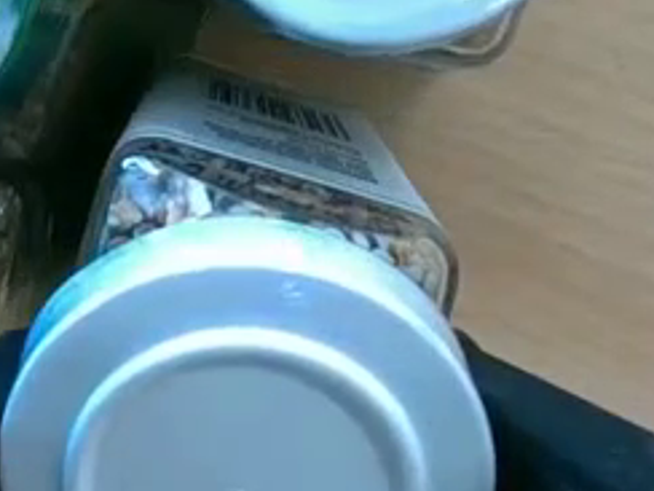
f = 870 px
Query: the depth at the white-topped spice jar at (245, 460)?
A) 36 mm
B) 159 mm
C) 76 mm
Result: C) 76 mm
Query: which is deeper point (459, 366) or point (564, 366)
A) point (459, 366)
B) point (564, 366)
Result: B) point (564, 366)
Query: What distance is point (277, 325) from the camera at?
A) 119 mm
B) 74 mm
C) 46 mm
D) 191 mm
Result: B) 74 mm
